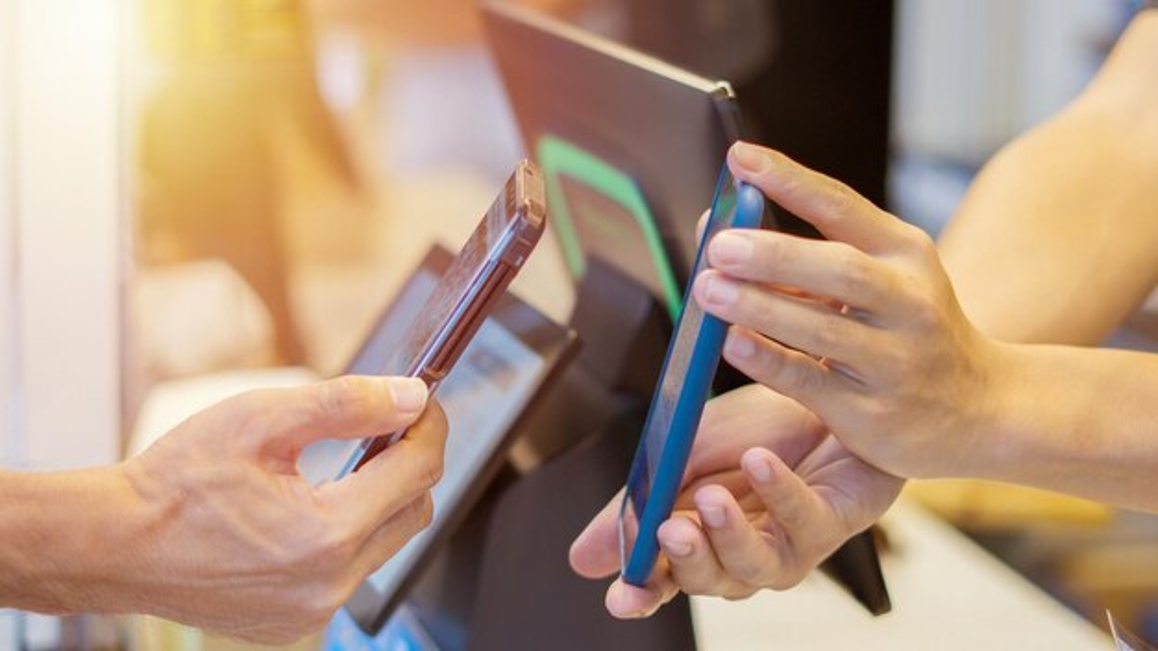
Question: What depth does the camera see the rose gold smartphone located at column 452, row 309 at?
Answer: 76.7 centimeters.

